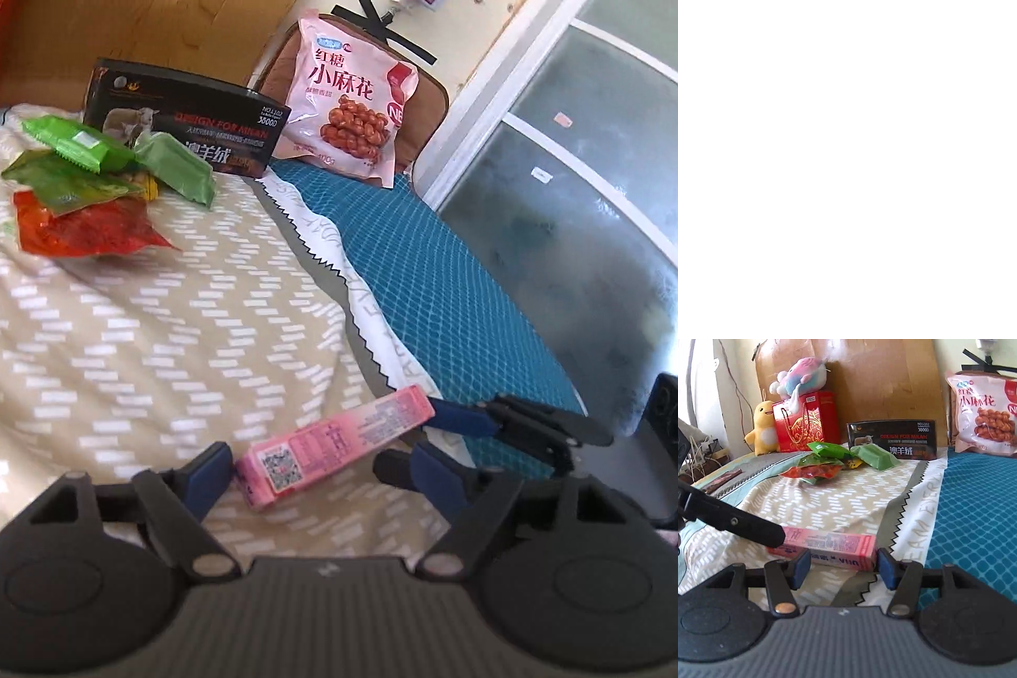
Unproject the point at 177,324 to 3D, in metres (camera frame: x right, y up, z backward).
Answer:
(-0.081, 0.008, -0.185)

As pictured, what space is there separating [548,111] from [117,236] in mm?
704

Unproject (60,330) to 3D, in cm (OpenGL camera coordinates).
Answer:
(-12.8, 0.6, -14.5)

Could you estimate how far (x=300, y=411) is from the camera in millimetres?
190

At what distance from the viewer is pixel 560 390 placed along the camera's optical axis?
40.2 centimetres

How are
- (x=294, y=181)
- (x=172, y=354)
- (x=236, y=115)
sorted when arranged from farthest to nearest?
(x=294, y=181), (x=236, y=115), (x=172, y=354)

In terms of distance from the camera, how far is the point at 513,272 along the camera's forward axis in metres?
0.637

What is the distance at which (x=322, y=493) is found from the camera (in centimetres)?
16.4

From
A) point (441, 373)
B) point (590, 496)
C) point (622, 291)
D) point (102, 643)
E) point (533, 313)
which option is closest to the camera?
point (102, 643)

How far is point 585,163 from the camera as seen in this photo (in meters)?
0.499

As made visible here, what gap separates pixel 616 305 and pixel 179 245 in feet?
1.958

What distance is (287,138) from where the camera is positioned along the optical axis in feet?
1.521

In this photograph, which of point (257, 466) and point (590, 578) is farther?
point (257, 466)

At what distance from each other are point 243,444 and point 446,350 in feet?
0.662

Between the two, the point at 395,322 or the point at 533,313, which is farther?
the point at 533,313

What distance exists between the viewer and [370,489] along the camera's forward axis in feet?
0.581

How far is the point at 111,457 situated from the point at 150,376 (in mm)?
45

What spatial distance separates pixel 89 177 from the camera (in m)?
0.180

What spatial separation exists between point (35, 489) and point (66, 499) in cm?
4.2

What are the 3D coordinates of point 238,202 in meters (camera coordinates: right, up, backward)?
(-0.085, 0.118, -0.312)

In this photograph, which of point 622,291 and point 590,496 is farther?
point 622,291

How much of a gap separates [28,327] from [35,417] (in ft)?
0.159

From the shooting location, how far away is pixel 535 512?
0.256 ft
